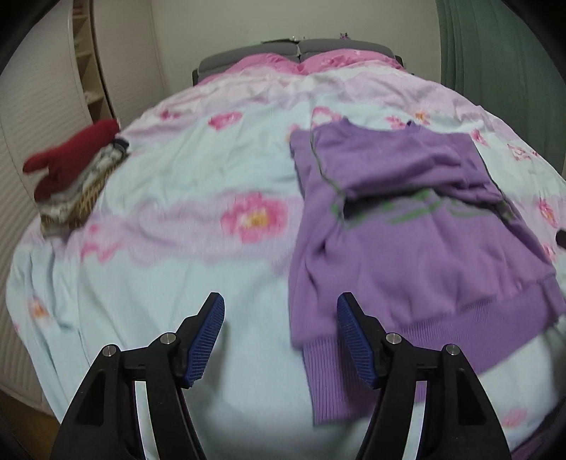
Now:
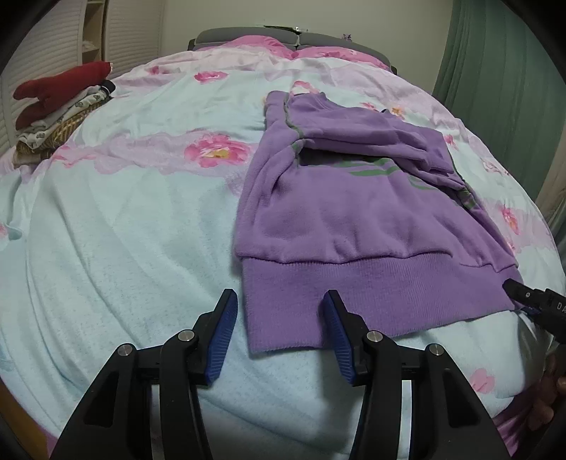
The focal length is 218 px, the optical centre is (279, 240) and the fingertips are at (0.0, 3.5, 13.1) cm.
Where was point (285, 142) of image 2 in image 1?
[325, 206]
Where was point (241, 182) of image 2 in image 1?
[289, 262]
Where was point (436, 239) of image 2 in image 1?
[483, 287]
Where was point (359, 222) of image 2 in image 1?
[412, 289]
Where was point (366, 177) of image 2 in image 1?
[410, 222]
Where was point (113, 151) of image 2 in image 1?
[145, 228]
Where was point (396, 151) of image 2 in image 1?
[434, 178]
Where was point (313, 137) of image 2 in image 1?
[352, 188]
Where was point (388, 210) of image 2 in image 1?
[437, 267]
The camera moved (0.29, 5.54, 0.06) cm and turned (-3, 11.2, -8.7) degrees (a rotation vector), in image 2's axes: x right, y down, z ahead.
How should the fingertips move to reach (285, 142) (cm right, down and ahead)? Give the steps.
Same point in image 1: (325, 206)
Lens distortion: too large to triangulate
Estimated depth ~ 19.3 cm
Right of the camera ~ 0.5 cm
Down from the camera ~ -9.3 cm
Offset = (right, down, depth) - fingertips = (0.5, -9.3, 19.3) - (0.0, 3.5, 13.1) = (0.5, -12.8, 6.2) cm
Would the fingertips close on that exact spot? no
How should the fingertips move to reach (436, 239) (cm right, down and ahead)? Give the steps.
Same point in image 1: (483, 287)
Lens distortion: too large to triangulate
Estimated depth ~ 14.5 cm
Right of the camera ~ 12.9 cm
Down from the camera ~ -0.1 cm
Offset = (right, down, depth) - fingertips = (12.9, -0.1, 14.5) - (0.0, 3.5, 13.1) = (12.9, -3.6, 1.4) cm
Would the fingertips close on that exact spot? no
